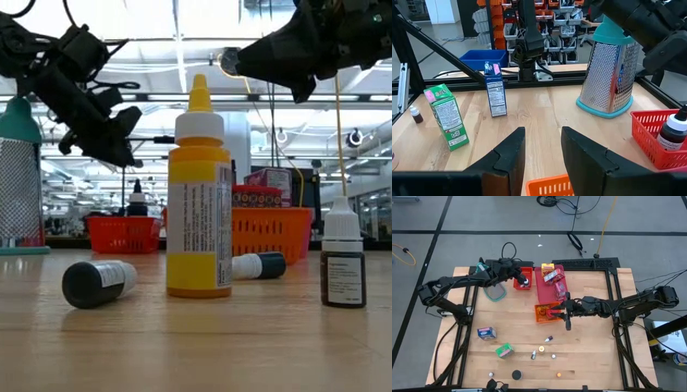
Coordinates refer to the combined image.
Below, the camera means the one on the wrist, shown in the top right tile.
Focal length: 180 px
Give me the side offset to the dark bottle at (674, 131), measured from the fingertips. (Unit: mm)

right by 227 mm

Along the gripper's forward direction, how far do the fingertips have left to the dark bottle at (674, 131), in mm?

about 158 mm

